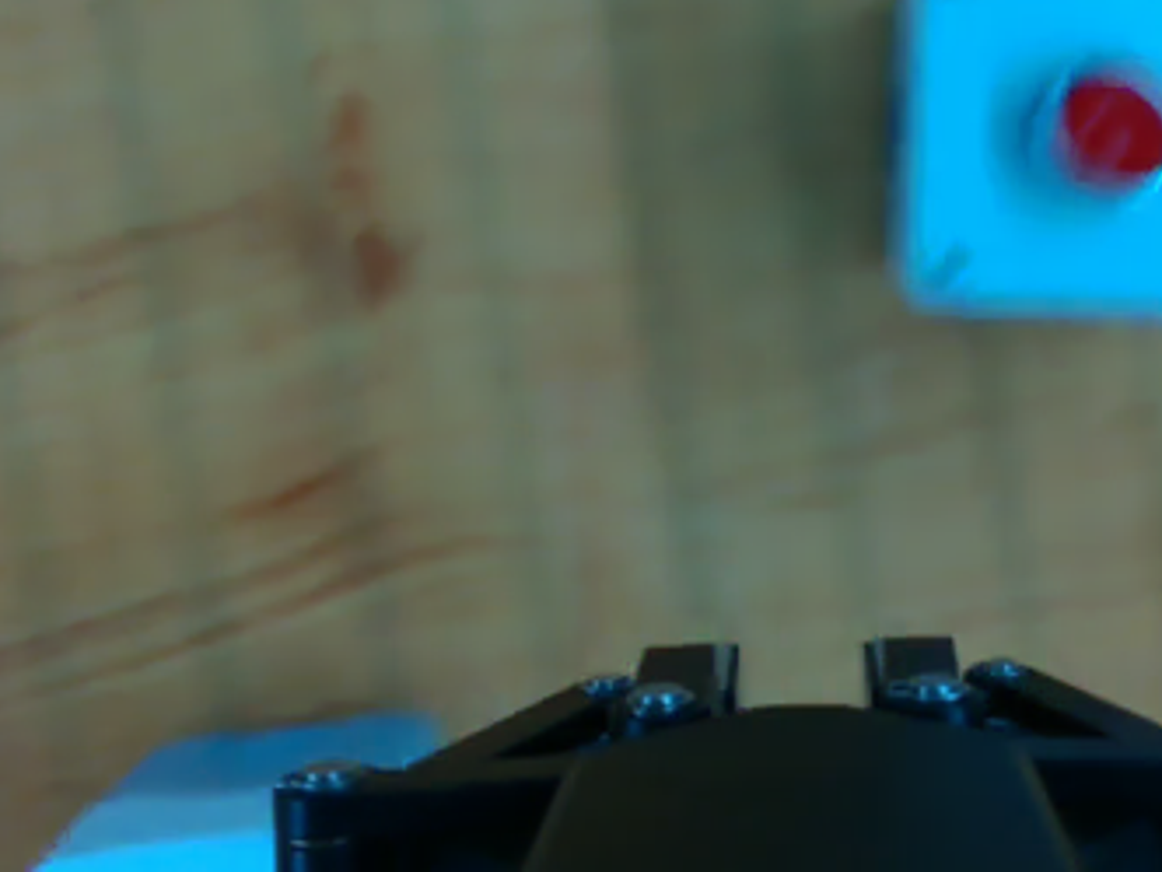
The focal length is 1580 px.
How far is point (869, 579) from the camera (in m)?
0.400
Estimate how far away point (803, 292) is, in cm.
39.4
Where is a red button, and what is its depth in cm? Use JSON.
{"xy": [1118, 138], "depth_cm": 29.7}
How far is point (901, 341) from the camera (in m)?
0.396
